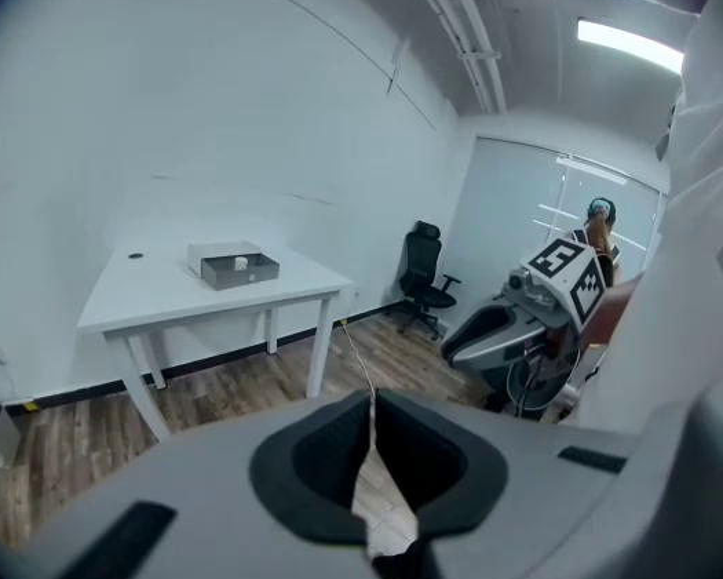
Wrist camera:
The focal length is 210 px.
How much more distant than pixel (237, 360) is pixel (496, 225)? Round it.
0.8 m

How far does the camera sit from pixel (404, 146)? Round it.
1.6 m

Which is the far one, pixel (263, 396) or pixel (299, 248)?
Pixel (299, 248)

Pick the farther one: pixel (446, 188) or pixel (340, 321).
Pixel (446, 188)

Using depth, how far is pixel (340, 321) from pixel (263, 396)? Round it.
1.0 m

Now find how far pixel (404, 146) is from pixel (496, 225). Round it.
1.3 m

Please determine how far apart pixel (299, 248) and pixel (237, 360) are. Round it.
0.8 m

